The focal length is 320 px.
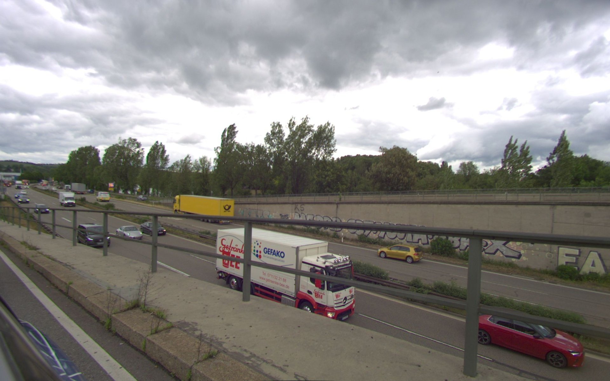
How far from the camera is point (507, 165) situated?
37711 mm

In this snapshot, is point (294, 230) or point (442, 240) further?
point (294, 230)

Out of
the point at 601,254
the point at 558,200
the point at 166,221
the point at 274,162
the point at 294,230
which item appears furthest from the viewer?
the point at 274,162

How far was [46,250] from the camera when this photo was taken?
26.7ft

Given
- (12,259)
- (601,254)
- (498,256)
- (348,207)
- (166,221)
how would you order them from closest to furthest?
(12,259)
(601,254)
(498,256)
(348,207)
(166,221)

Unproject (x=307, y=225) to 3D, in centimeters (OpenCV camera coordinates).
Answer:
(103, 491, 4431)

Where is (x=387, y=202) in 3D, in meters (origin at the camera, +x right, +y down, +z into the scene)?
(11.82, 1.67, 43.15)

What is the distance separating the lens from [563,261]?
84.9 feet

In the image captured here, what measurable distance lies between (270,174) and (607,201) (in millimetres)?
59798

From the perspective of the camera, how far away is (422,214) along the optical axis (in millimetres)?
33550

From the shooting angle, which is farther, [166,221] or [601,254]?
[166,221]

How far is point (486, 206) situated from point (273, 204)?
29.0m

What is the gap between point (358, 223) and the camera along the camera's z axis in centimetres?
3876

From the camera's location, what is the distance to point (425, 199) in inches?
1562

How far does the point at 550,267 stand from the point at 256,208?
38.3 metres

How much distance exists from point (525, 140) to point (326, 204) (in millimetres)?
28432

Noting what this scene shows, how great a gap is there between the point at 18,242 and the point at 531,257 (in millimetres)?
33818

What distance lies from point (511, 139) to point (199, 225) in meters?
44.1

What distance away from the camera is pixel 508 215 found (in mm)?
28415

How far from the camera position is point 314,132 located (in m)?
65.4

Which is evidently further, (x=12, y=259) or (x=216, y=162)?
(x=216, y=162)

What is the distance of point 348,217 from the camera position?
3977 centimetres

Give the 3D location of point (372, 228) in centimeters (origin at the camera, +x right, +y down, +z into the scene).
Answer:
(850, 445, 3751)
